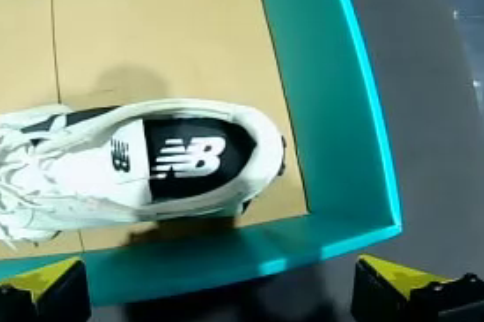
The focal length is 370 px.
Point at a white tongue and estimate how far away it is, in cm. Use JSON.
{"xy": [113, 169], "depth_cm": 22.1}
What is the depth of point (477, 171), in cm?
39.3
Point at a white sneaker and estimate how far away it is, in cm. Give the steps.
Position in the image: (39, 173)
Edges: (96, 110), (106, 224)
Size in the image = √((106 - 96)² + (224 - 110)²) = 114 px
Physical size ≈ 7.3 cm
Distance = focal length × physical size / size in the image = 370 × 7.3 / 114 = 23.7 cm
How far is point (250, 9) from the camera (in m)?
0.36
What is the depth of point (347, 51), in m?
0.23
